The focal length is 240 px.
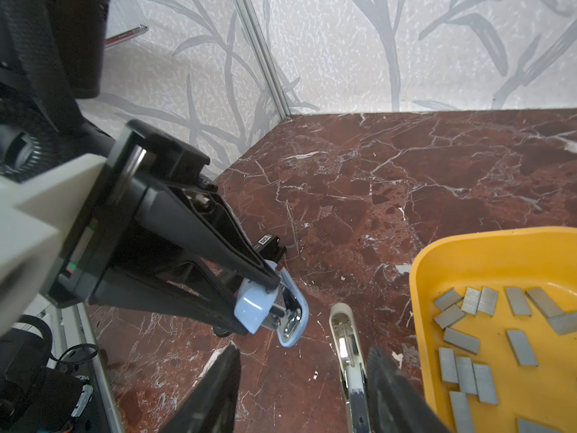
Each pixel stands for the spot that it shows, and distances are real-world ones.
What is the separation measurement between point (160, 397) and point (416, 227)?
393 millimetres

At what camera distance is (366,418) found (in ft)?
0.67

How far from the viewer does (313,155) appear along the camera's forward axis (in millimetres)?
575

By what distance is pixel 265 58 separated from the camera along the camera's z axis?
756mm

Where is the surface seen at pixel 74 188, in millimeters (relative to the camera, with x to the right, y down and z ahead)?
(-90, -11, 108)

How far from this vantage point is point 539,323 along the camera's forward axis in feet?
0.69

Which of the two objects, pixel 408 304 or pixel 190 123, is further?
pixel 190 123

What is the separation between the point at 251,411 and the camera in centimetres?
26.0

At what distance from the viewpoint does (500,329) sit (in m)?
0.22

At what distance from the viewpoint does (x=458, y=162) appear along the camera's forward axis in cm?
38.3

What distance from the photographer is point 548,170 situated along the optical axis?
311mm

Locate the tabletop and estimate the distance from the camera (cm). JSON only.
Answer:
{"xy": [451, 168], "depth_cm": 37.9}

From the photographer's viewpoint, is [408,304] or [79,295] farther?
[408,304]

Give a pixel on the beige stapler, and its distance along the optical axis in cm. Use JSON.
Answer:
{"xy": [346, 338], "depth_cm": 22.4}

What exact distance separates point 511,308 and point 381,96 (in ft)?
1.74

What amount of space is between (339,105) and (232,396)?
73.8cm

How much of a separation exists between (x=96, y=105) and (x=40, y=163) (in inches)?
21.09

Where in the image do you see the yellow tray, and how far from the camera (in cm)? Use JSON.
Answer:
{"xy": [525, 244], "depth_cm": 21.2}

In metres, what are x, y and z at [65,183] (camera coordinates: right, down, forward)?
(-0.086, -0.012, 0.100)

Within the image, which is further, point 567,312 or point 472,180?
point 472,180
